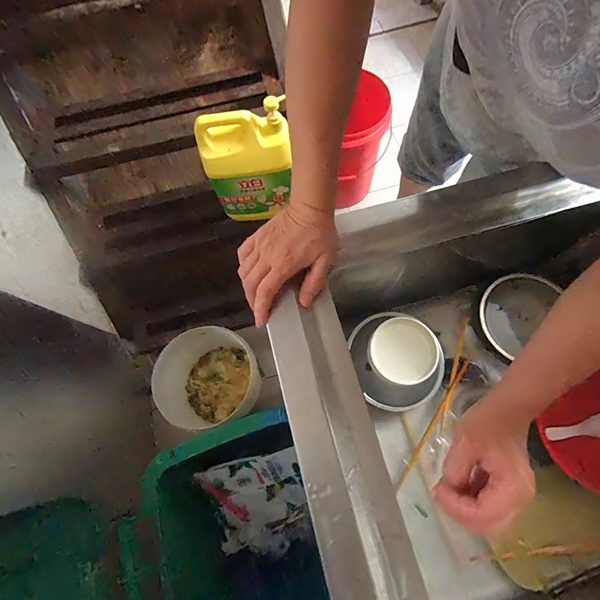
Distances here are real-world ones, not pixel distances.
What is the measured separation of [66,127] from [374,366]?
0.952 meters

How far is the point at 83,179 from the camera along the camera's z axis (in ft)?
2.815

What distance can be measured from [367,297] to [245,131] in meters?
0.427

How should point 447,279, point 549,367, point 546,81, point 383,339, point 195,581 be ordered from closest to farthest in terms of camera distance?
point 546,81
point 549,367
point 383,339
point 447,279
point 195,581

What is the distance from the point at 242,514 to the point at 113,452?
21.54 inches

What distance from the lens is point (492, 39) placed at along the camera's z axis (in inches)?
8.49

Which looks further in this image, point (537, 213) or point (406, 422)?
point (406, 422)

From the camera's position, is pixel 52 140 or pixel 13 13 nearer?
pixel 13 13

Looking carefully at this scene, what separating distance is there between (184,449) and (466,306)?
60.1 centimetres

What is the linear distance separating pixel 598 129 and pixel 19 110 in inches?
45.86

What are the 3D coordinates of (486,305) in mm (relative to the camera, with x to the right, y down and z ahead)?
(348, 10, 600)

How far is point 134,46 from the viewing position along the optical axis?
31.75 inches

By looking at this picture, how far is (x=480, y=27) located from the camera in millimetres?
217

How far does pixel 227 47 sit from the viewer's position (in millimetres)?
890

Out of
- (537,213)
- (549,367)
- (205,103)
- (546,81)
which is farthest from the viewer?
(205,103)

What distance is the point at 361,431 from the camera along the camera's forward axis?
32.7cm

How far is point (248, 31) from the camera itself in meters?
0.869

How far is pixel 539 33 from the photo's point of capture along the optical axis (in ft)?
0.622

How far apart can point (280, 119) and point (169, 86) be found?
499mm

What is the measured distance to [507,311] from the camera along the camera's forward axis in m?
0.585

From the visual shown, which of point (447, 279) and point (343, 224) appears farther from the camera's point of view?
point (447, 279)

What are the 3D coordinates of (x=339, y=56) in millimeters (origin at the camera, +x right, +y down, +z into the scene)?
(35, -212, 279)

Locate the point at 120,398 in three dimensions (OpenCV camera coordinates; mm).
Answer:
(-551, 304, 1044)
